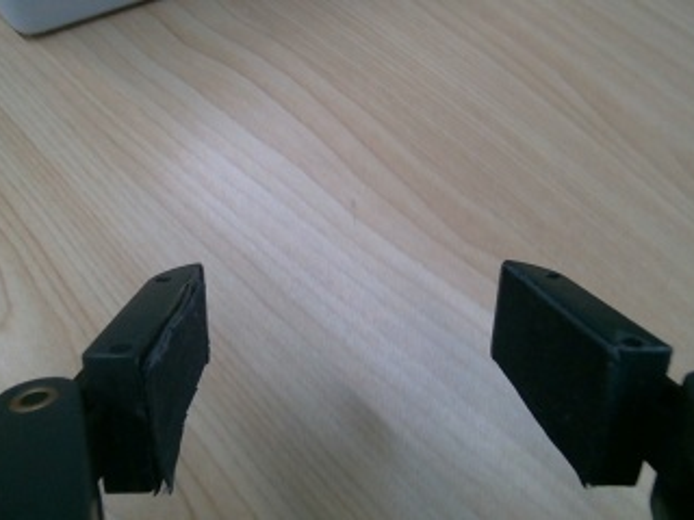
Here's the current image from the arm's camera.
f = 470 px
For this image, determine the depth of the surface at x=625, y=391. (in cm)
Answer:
6.9cm
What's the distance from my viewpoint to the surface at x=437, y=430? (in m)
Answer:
0.134m
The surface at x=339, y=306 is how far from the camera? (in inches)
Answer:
5.7in
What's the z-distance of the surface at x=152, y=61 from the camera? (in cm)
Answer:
17.1cm
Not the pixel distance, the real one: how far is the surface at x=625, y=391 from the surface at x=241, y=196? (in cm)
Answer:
11.9cm
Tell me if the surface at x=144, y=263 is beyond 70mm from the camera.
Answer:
yes
